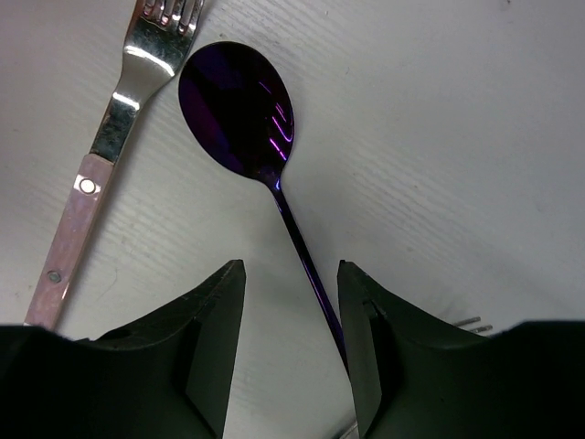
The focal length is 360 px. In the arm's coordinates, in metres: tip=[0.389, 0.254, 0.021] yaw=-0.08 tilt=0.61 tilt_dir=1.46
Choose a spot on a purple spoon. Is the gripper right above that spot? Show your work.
Purple spoon: pixel (234, 100)
Spot straight below the gripper: (289, 257)
Gap right in the picture ≈ -0.019 m
Gap up in the picture ≈ 0.067 m
Picture right, in the arm's axes = (cos(yaw), sin(yaw)) = (cos(-0.08), sin(-0.08)) = (0.997, -0.080)
Picture up, in the arm's axes = (-sin(yaw), cos(yaw)) = (0.080, 0.997)
Move = gap right * picture right + gap up * picture up = -0.019 * (0.997, -0.080) + 0.067 * (0.080, 0.997) = (-0.014, 0.068) m
Goal = tip + move = (0.389, 0.254) + (-0.014, 0.068) = (0.375, 0.322) m
Length of the move = sqrt((-0.014)^2 + 0.068^2) = 0.069 m
Lined up (within 0.02 m)? 0.069 >= 0.02, so no
